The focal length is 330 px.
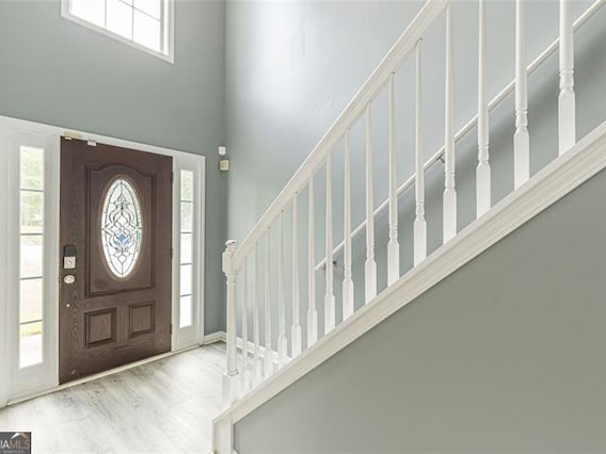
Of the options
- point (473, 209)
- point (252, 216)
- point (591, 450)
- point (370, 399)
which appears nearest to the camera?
point (591, 450)

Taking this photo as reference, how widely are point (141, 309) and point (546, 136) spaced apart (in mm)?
3499

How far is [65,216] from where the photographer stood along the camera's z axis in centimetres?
276

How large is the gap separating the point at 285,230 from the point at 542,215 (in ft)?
7.73

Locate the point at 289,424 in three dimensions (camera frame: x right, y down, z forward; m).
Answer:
(-0.06, 0.95, 1.59)

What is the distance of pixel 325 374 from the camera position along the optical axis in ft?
4.86

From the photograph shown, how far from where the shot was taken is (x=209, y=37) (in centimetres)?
377

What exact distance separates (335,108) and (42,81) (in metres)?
2.34

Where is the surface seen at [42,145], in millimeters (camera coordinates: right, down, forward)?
(-2080, -651, 2667)

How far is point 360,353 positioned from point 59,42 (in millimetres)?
3290

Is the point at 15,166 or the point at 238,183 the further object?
the point at 238,183

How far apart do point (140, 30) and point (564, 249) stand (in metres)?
3.90

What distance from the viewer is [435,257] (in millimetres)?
1145

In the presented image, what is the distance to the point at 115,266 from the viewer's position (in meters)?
3.08

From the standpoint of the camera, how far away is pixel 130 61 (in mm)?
3129

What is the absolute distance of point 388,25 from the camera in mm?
2513

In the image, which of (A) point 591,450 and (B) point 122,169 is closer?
(A) point 591,450

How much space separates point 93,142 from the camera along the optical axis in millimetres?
2912

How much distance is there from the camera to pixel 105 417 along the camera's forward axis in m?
2.34

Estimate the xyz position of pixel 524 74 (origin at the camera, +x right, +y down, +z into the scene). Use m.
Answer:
(0.70, -0.48, 1.04)

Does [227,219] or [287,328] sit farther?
[227,219]

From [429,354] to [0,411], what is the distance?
3011mm

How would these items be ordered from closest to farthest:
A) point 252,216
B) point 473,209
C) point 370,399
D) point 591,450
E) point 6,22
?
point 591,450, point 370,399, point 473,209, point 6,22, point 252,216
